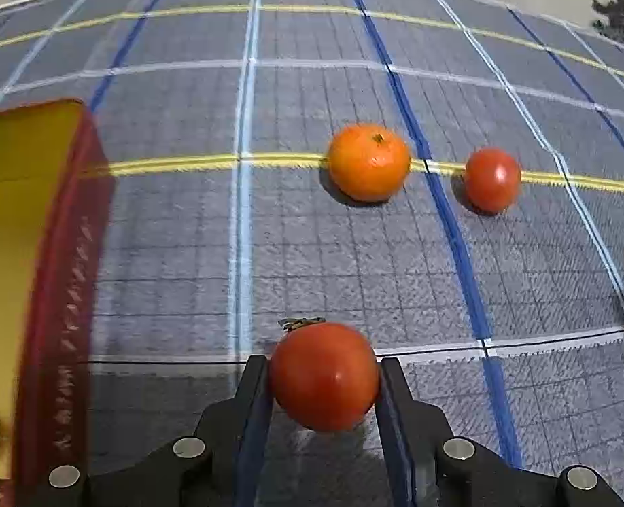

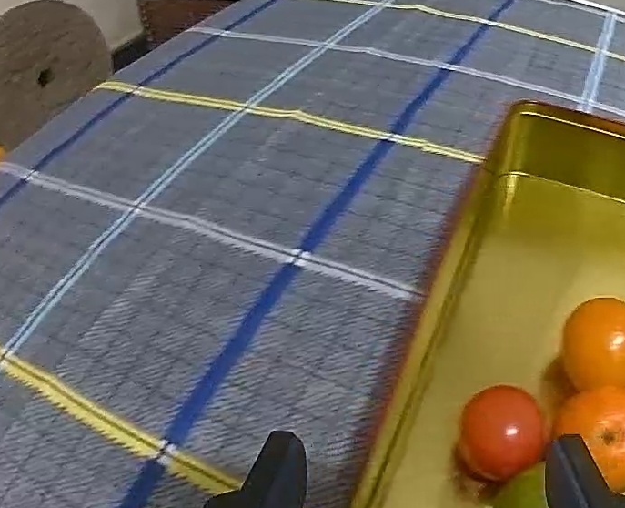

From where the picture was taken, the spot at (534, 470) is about 14.6cm away.
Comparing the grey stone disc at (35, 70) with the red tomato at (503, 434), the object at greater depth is the grey stone disc.
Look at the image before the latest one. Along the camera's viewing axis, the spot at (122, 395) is 14.1cm out.
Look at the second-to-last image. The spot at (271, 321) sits 16.4cm from the camera.
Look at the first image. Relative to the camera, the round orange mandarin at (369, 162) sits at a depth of 18.3cm.
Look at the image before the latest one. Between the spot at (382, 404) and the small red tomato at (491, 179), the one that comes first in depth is the spot at (382, 404).
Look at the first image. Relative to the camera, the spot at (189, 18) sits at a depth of 31.5cm.
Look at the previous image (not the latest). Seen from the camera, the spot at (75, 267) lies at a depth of 14.2cm.
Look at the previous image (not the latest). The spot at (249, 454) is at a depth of 8.1cm.
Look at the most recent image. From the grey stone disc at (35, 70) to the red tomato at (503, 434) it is 153.5cm.
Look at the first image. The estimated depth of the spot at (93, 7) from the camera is 33.8cm.
